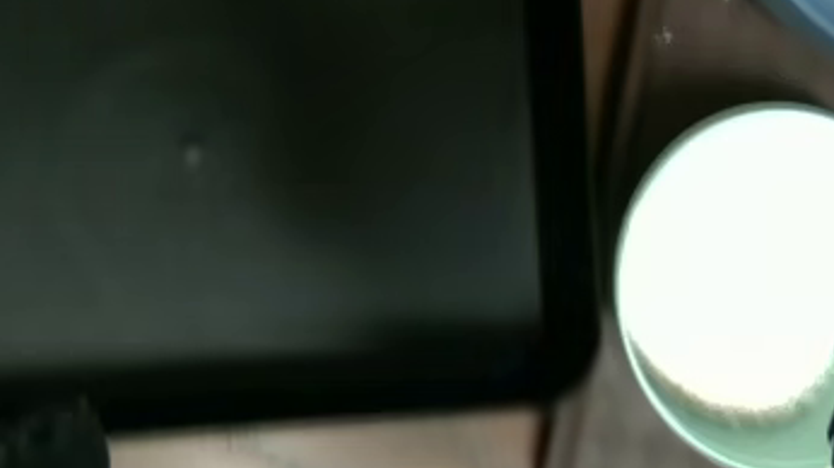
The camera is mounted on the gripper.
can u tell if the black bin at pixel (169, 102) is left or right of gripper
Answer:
left
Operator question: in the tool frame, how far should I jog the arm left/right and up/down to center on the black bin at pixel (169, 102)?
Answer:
10.5 centimetres left, 3.5 centimetres down
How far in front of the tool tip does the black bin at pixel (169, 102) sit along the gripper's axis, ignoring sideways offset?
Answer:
approximately 19.0 centimetres
